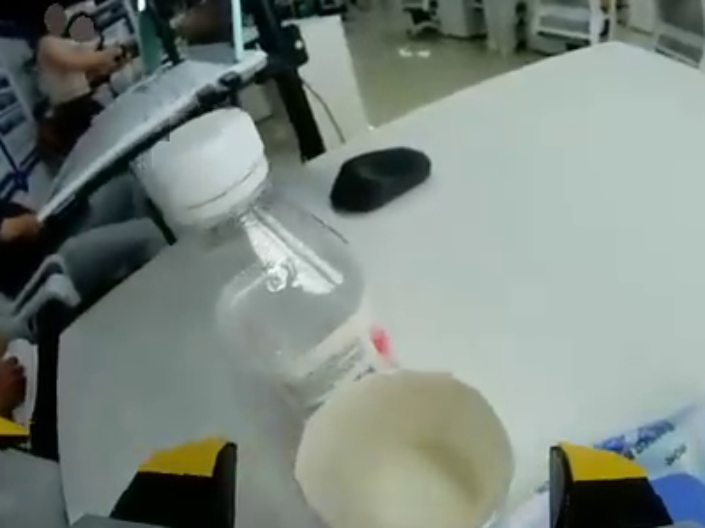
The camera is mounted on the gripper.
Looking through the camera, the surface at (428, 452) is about 12 cm away.
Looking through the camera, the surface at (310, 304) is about 11 cm away.
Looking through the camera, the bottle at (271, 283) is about 10 cm away.
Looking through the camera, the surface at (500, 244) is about 27 cm away.
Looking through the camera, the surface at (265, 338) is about 11 cm away.
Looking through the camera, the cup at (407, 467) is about 11 cm away.
